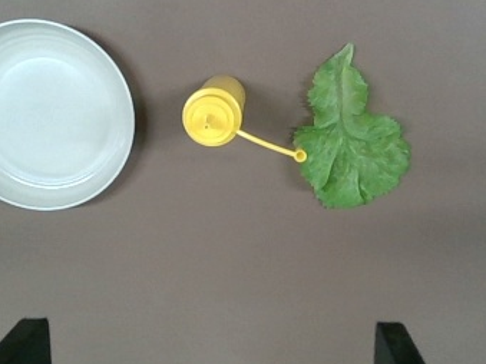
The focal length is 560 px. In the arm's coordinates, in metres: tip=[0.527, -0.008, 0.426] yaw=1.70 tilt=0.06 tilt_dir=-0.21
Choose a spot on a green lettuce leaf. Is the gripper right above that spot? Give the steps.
Green lettuce leaf: pixel (353, 141)
Spot straight below the gripper: (248, 120)
Gap right in the image ≈ 0.108 m
Gap up in the image ≈ -0.021 m
Image right, in the arm's axes = (cos(yaw), sin(yaw)) = (cos(1.70), sin(1.70)) = (-0.129, 0.992)
Image up, in the arm's axes = (-sin(yaw), cos(yaw)) = (-0.992, -0.129)
Move = gap right × image right + gap up × image up = 0.108 × (-0.129, 0.992) + (-0.021) × (-0.992, -0.129) = (0.007, 0.110) m
Target = tip + move = (0.527, -0.008) + (0.007, 0.110) = (0.534, 0.102) m
Length of the move = √(0.007² + 0.110²) = 0.110 m
Lined up (within 0.02 m)? 0.110 ≥ 0.02, so no
